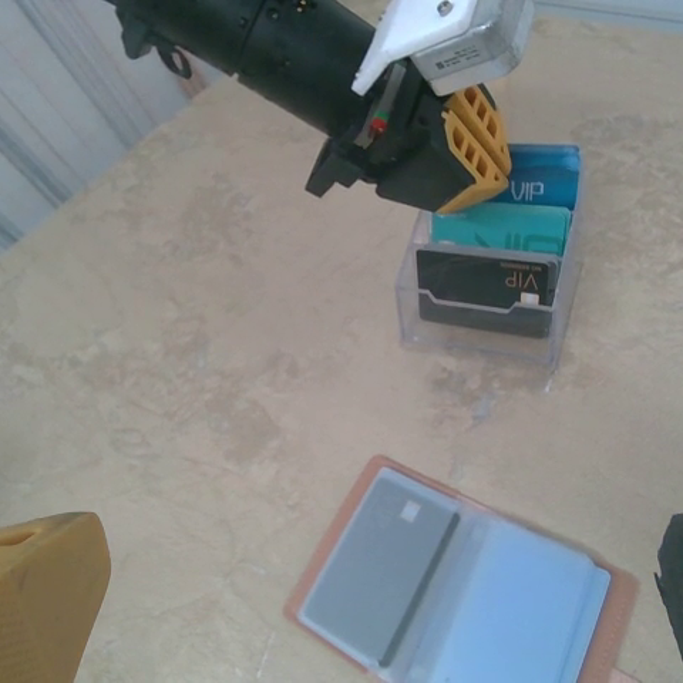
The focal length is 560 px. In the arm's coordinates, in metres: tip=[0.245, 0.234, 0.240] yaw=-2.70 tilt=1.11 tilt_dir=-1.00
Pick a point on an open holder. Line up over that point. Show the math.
Open holder: at (498, 612)
Spot straight below the gripper: (501, 672)
Offset right in the image ≈ 0.003 m
Offset up in the image ≈ 0.026 m
Image right, in the arm's axes = (cos(yaw), sin(yaw)) = (cos(-2.70), sin(-2.70)) = (-0.904, -0.427)
Image up, in the arm's axes = (-sin(yaw), cos(yaw)) = (0.427, -0.904)
Move = offset right × image right + offset up × image up = 0.003 × (-0.904, -0.427) + 0.026 × (0.427, -0.904) = (0.008, -0.025) m
Goal = tip + move = (0.245, 0.234) + (0.008, -0.025) = (0.253, 0.209) m
Distance to move = √(0.008² + (-0.025)²) = 0.026 m
Lined up before the move (within 0.02 m)? 0.026 ≥ 0.02, so no
